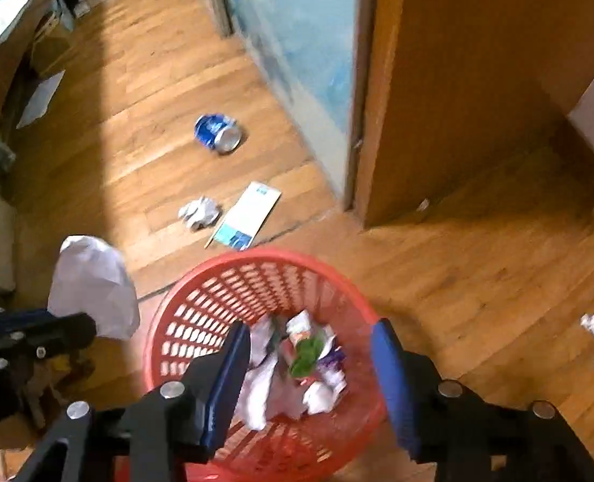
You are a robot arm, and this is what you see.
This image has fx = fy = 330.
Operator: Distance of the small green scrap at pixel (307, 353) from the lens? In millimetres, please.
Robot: 542 mm
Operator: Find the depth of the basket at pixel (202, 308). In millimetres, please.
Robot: 456 mm
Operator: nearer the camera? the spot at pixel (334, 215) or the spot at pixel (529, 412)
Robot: the spot at pixel (529, 412)
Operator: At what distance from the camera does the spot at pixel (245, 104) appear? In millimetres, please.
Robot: 860 mm
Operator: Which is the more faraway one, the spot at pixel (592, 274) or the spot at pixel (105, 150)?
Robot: the spot at pixel (105, 150)
